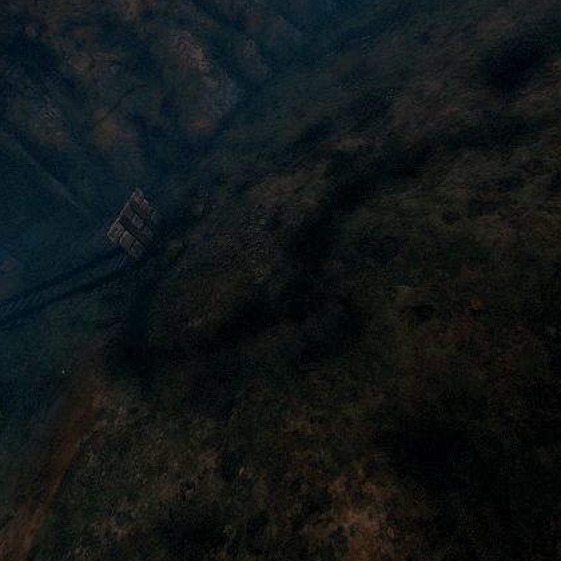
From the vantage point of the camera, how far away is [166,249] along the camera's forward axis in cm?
539

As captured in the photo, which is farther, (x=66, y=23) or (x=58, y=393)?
(x=66, y=23)

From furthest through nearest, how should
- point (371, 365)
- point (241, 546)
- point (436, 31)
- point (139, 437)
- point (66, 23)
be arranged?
point (66, 23), point (436, 31), point (139, 437), point (371, 365), point (241, 546)

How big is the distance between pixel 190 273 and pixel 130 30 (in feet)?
23.0

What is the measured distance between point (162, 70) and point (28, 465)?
7910 millimetres

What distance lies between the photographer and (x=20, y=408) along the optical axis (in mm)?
5241

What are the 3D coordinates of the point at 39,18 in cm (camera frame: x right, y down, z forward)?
(-473, -516, 734)

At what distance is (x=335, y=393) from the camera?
298cm

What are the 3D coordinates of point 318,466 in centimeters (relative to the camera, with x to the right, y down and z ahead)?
(20, 106, 270)

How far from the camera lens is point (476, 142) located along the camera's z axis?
3.89 meters

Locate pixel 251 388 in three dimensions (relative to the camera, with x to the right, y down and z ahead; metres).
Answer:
(-0.25, 0.81, 3.46)

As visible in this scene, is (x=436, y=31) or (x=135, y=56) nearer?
(x=436, y=31)

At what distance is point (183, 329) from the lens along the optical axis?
4347 mm

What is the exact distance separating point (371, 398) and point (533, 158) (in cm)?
218

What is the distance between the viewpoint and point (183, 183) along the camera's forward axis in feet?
25.2

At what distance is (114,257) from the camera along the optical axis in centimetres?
708

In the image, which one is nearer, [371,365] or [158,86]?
[371,365]

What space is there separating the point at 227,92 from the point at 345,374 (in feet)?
25.2

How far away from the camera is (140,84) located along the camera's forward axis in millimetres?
8949

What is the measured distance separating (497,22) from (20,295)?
951cm

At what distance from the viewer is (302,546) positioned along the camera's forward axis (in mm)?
2386

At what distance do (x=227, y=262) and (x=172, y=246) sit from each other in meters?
1.16

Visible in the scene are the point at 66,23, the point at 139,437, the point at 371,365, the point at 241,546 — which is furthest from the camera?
the point at 66,23
